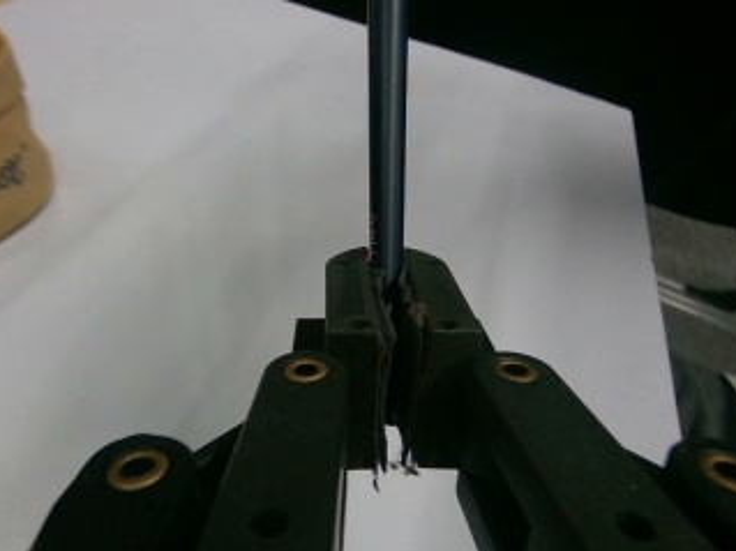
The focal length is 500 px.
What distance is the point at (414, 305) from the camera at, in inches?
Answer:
3.5 inches
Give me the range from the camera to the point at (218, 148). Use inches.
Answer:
11.9 inches
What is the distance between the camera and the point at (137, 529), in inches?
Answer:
1.9 inches
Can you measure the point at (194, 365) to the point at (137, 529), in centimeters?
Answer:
16.3 centimeters
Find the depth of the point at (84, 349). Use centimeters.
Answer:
19.6 centimeters
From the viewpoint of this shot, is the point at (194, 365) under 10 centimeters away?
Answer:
nope
